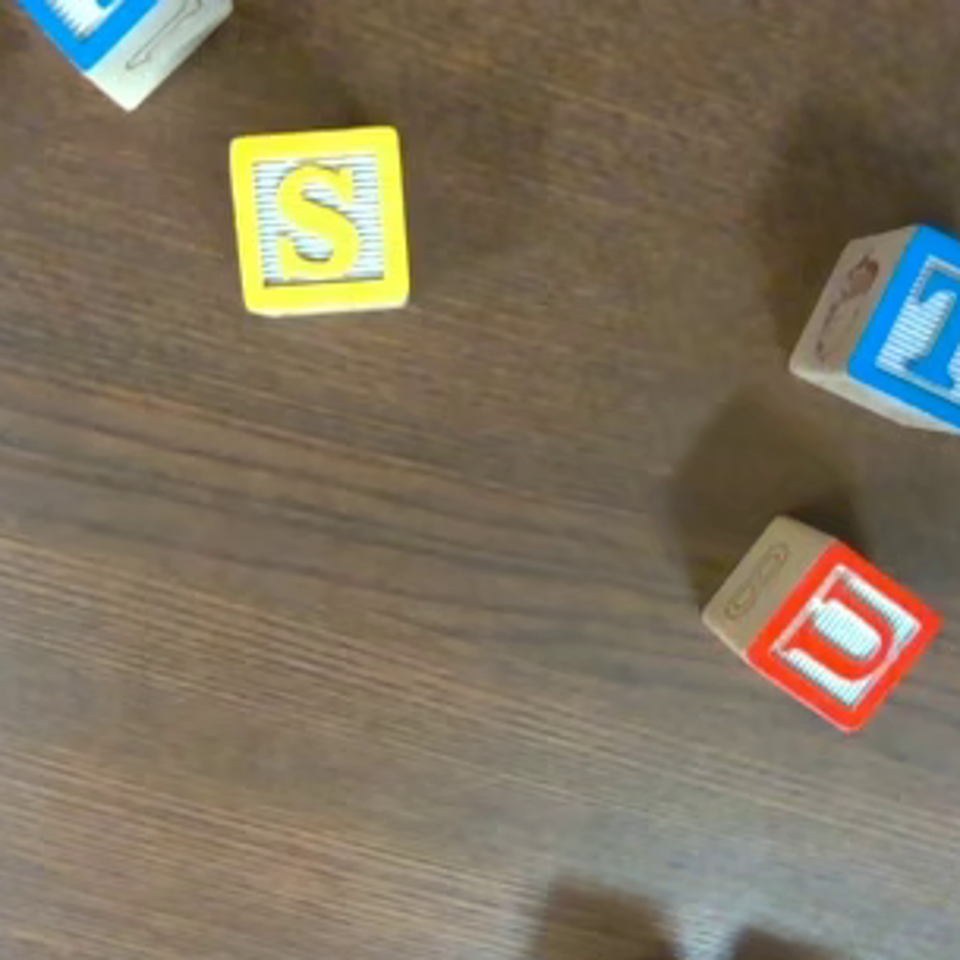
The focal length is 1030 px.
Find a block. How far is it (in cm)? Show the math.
Pixel: (813, 615)
Endpoints: (740, 561), (899, 680)
Span in the image = sqrt((899 - 740)^2 + (680 - 561)^2) = 199 px
Physical span ≈ 4.1 cm
Depth = focal length * physical span / span in the image = 1030 * 4.1 / 199 = 21.2 cm
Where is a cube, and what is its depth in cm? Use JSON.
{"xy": [926, 319], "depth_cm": 19.1}
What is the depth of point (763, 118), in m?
0.211
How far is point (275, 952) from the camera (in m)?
0.248
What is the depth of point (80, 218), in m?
0.211
